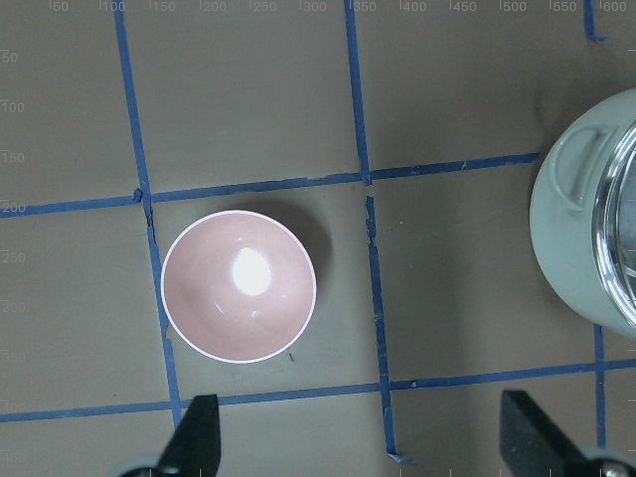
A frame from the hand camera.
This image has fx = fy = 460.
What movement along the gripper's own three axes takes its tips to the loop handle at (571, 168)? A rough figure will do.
Right by 0.21 m, up by 0.09 m, forward by 0.25 m.

